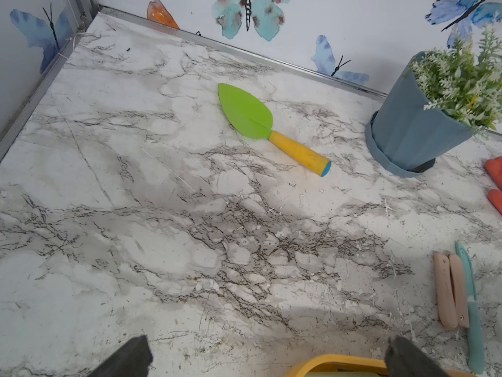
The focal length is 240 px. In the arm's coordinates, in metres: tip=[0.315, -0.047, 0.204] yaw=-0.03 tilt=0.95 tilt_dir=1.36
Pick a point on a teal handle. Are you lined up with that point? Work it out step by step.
Teal handle: pixel (475, 340)
Spot straight below the gripper: (220, 342)
Offset right in the picture ~ 0.340 m
Offset up in the picture ~ 0.000 m
Picture right, in the arm's axes = (cos(yaw), sin(yaw)) = (cos(-0.03), sin(-0.03)) = (1.000, -0.030)
Picture up, in the arm's axes = (-sin(yaw), cos(yaw)) = (0.030, 1.000)
Move = offset right * picture right + offset up * picture up = 0.340 * (1.000, -0.030) + 0.000 * (0.030, 1.000) = (0.340, -0.010) m
New position = tip + move = (0.315, -0.047) + (0.340, -0.010) = (0.655, -0.057) m
Length of the move = sqrt(0.340**2 + (-0.010)**2) = 0.340 m
Lined up (within 0.02 m)? 0.340 >= 0.02, so no
